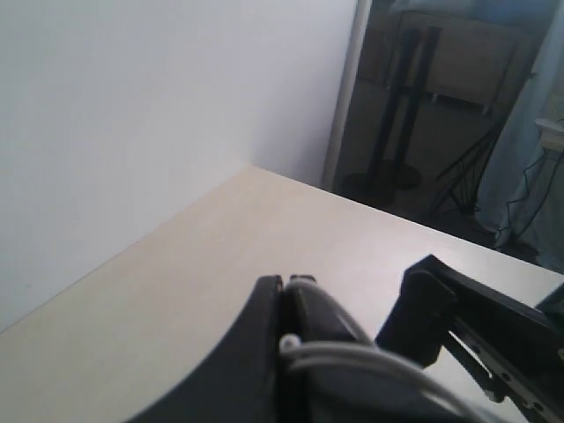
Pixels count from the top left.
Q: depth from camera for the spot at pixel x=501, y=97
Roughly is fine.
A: 335 cm
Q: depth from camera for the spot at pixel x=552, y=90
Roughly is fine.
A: 187 cm
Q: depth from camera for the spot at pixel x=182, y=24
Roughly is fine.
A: 64 cm
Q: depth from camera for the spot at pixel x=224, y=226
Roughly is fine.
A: 79 cm
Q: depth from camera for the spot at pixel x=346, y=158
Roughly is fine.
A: 280 cm
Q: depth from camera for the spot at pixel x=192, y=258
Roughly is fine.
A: 70 cm
